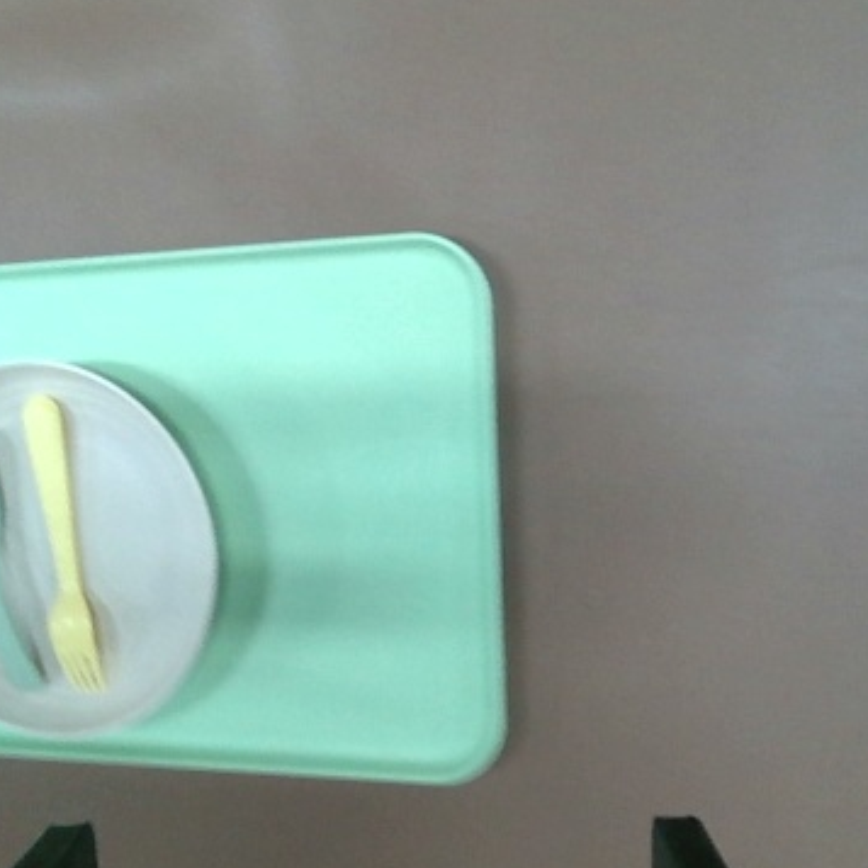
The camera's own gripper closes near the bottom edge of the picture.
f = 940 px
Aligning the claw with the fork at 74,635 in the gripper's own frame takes 178 mm left and 53 mm down.
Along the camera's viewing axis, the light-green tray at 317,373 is 459 mm out.
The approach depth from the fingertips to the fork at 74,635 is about 327 mm.
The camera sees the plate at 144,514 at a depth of 487 mm.
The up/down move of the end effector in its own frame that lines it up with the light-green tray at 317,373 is 83 mm up.
